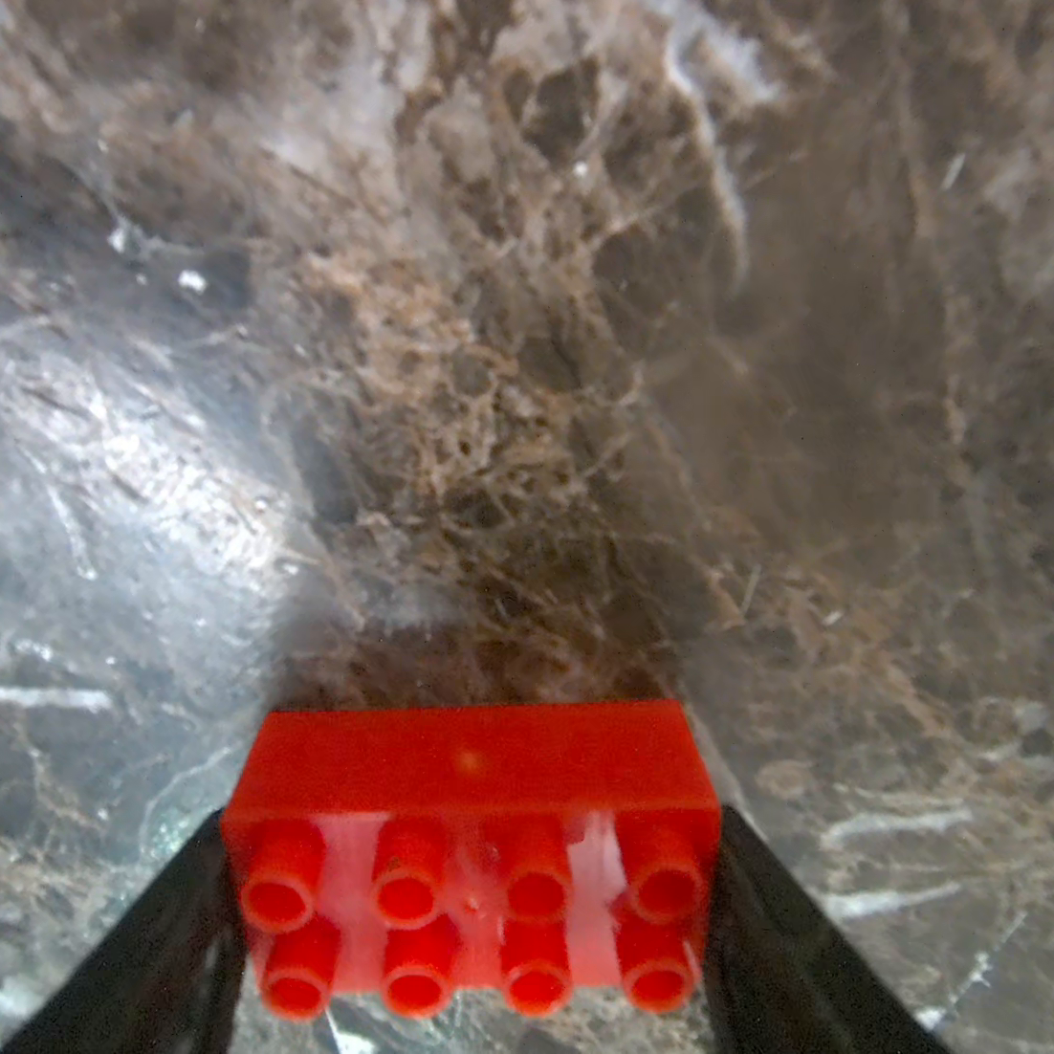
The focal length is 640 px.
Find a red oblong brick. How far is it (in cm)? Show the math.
Location: (476, 801)
Opposite edges: (231, 867), (714, 853)
Apparent size = √((714 − 231)² + (867 − 853)²) = 483 px
Actual size ≈ 5.9 cm
Depth = focal length × actual size ÷ apparent size = 640 × 5.9 ÷ 483 = 7.8 cm
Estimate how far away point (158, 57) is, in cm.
7.0
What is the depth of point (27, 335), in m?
0.08
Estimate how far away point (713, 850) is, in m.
0.08
